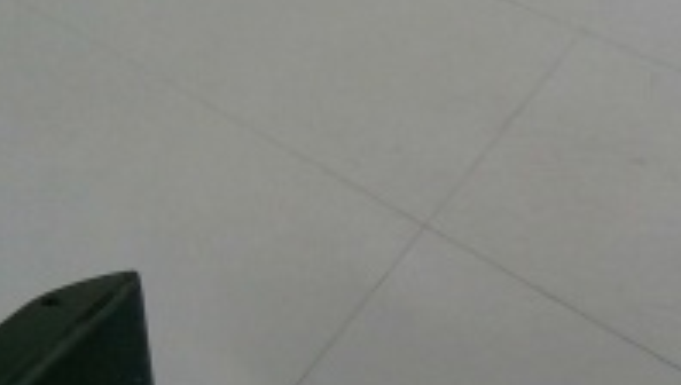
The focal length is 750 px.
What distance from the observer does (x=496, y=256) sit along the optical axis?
21.2cm

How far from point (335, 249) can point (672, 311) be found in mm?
98

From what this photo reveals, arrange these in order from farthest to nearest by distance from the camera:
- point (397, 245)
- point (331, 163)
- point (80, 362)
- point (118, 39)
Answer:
1. point (118, 39)
2. point (331, 163)
3. point (397, 245)
4. point (80, 362)

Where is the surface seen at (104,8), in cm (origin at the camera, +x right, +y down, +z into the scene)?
(-8.8, -6.9, 30.6)

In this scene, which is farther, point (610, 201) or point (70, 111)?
point (70, 111)

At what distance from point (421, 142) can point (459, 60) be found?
0.036 m

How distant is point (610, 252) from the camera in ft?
0.671

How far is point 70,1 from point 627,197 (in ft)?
0.734

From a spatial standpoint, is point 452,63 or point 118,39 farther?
point 118,39

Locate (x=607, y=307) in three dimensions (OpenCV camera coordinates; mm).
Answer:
(73, 31, 196)

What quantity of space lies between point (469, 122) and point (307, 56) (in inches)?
2.56

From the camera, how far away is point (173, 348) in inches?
8.52

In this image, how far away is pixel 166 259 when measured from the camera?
0.768ft

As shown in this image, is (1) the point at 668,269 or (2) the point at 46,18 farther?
(2) the point at 46,18

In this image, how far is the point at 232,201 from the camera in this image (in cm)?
24.1

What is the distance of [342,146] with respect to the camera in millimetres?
245

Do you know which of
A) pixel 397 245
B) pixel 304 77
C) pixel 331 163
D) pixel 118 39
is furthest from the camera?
pixel 118 39

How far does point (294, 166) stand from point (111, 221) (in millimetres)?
60

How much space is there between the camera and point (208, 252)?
23.3cm

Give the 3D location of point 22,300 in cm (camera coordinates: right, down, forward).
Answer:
(-9.4, 3.3, 23.4)

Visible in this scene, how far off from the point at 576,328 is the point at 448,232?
0.155ft

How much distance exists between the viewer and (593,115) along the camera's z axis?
232 mm

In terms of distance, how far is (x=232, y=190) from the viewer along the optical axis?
0.244 metres
